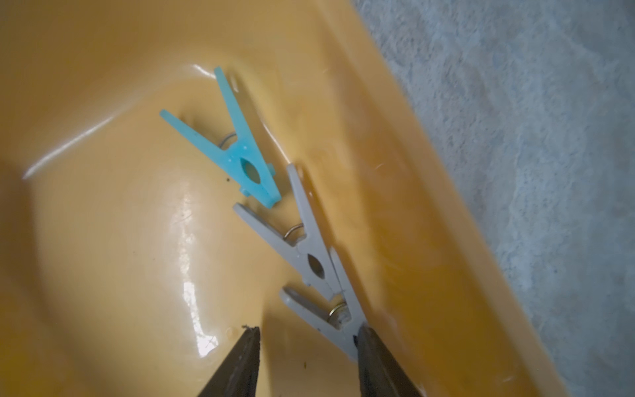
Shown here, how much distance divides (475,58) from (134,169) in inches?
6.85

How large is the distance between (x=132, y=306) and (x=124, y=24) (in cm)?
10.6

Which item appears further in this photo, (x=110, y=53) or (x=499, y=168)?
(x=499, y=168)

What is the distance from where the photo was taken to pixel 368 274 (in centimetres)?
10.9

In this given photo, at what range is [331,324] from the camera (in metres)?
0.10

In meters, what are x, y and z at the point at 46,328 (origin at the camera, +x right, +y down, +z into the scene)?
(-0.115, 0.049, 0.097)

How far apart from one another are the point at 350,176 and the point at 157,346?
4.52 inches

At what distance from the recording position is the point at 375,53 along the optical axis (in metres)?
0.11

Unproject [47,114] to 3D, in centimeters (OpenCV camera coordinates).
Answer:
(-10.3, -3.5, 8.7)

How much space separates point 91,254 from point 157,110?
6.7cm

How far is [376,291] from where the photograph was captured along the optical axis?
0.359ft

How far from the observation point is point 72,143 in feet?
0.32

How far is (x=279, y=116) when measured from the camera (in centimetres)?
10.5

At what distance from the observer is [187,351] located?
0.10 meters

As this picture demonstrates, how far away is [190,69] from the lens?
102 millimetres

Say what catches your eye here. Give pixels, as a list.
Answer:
- box [395, 205]

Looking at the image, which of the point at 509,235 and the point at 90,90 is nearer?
the point at 90,90
